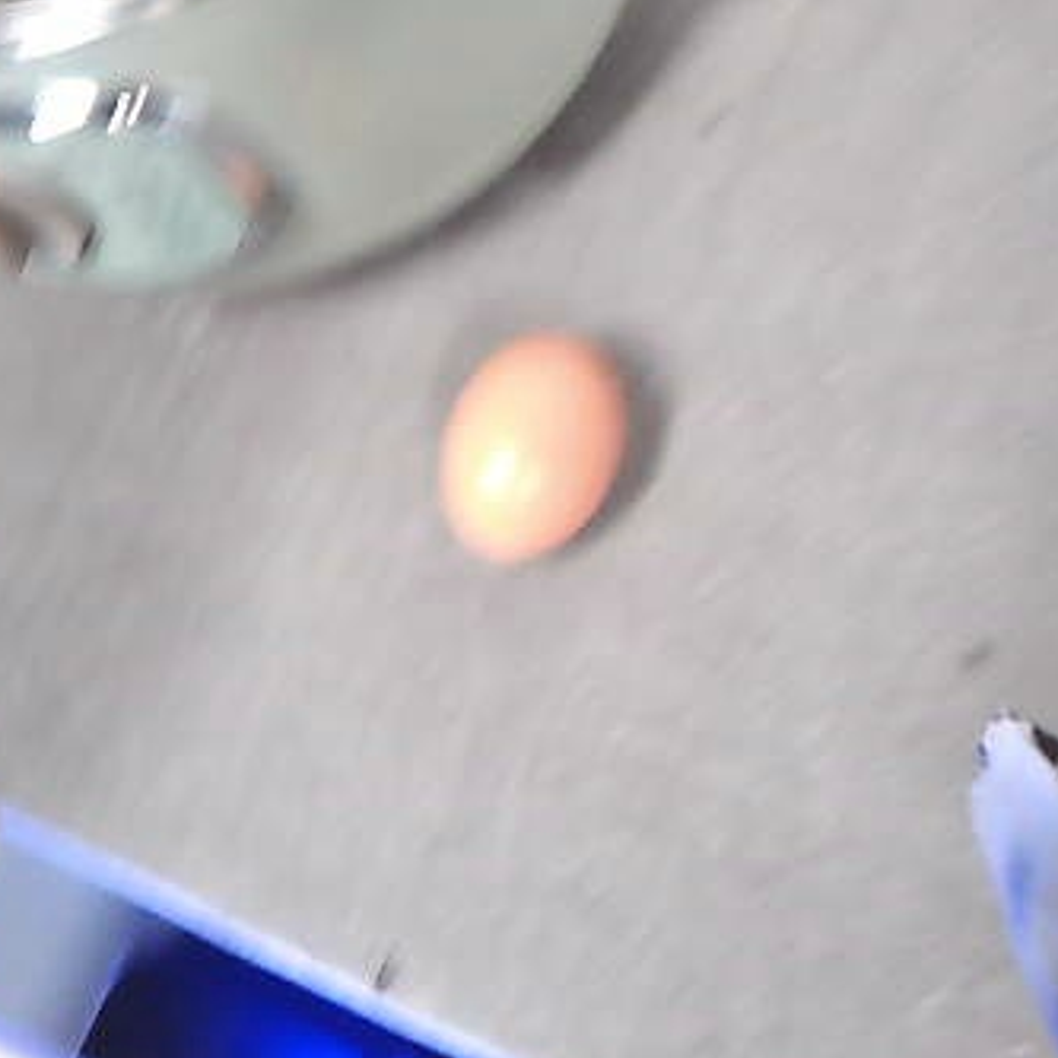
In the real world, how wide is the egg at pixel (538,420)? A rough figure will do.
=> 2 inches
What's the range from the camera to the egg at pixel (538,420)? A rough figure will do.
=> 14 inches
